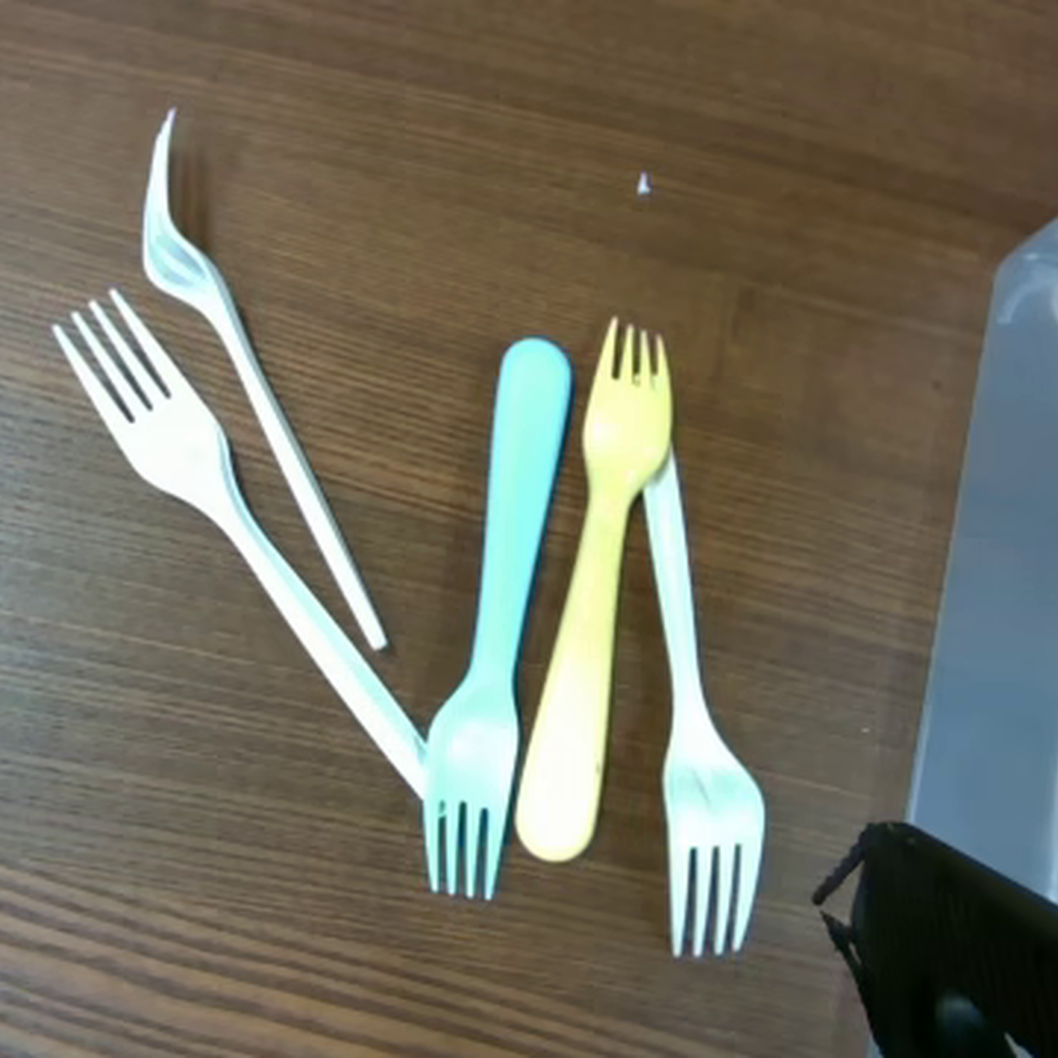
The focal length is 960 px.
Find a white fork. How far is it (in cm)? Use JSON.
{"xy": [715, 803], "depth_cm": 26.2}
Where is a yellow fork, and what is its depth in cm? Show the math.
Location: (630, 398)
Opposite edges: (551, 860), (645, 334)
Apparent size = sqrt((645 - 551)^2 + (860 - 334)^2) = 534 px
Actual size: about 15.9 cm
Depth = focal length * actual size / apparent size = 960 * 15.9 / 534 = 28.6 cm
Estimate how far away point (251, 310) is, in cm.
28.6
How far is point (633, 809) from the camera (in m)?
0.27
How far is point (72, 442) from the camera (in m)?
0.27
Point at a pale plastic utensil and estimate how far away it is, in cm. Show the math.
Location: (474, 739)
Opposite edges: (451, 891), (533, 339)
Apparent size = sqrt((533 - 451)^2 + (891 - 339)^2) = 558 px
Actual size: about 15.9 cm
Depth = focal length * actual size / apparent size = 960 * 15.9 / 558 = 27.4 cm
